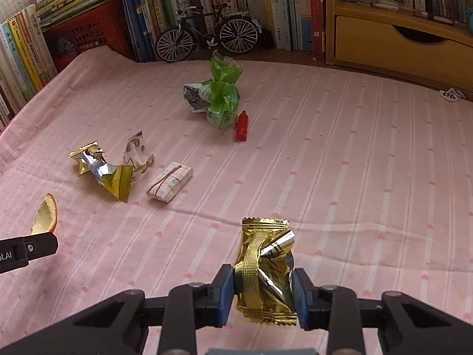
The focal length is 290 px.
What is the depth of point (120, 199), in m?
0.272
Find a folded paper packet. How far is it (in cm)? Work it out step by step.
Pixel: (170, 185)
Edge pixels: (153, 199), (184, 164)
Size in the image = √((184 - 153)² + (199 - 164)²) = 47 px
Real size ≈ 4.4 cm
Depth = focal length · real size / size in the image = 290 · 4.4 / 47 = 27.1 cm
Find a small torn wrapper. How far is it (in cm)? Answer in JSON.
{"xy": [136, 150], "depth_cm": 28.5}
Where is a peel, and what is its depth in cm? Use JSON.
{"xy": [46, 219], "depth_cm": 21.3}
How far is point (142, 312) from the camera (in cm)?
8.1
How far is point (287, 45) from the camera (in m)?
0.434
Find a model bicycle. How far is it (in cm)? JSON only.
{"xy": [207, 32], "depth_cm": 43.8}
